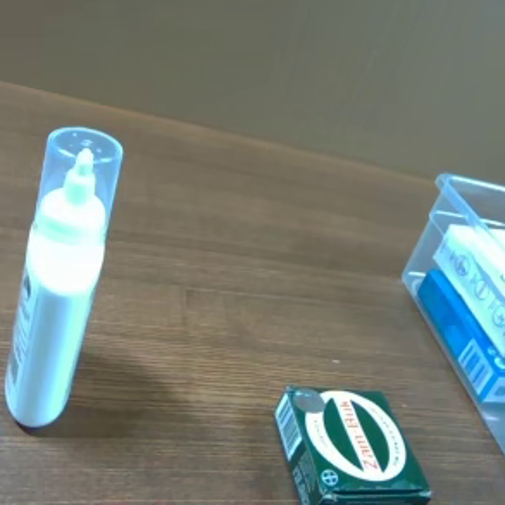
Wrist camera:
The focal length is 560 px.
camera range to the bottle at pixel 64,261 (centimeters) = 22
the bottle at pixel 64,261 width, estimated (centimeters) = 3
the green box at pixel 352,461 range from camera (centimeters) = 27
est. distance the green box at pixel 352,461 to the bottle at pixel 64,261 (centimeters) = 17
